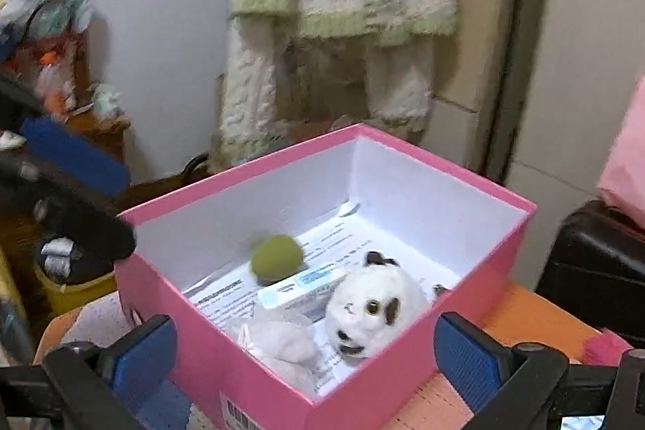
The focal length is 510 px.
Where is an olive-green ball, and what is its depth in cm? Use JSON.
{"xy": [277, 258], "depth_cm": 44.4}
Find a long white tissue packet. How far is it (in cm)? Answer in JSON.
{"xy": [301, 285], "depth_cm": 39.9}
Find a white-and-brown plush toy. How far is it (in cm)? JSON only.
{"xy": [374, 304], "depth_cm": 35.9}
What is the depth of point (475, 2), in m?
1.161
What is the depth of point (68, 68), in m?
1.122
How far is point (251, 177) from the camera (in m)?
0.435
